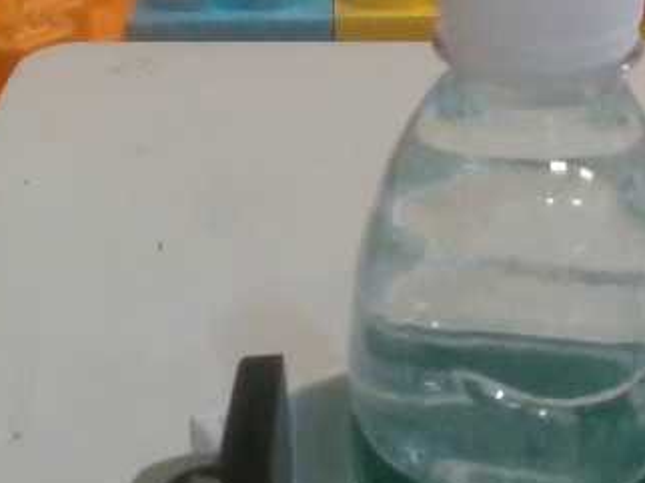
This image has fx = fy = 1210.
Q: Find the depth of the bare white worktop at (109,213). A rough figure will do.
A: 461 millimetres.
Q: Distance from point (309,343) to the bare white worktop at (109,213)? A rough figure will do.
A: 111 millimetres.
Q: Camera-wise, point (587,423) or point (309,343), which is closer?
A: Point (587,423).
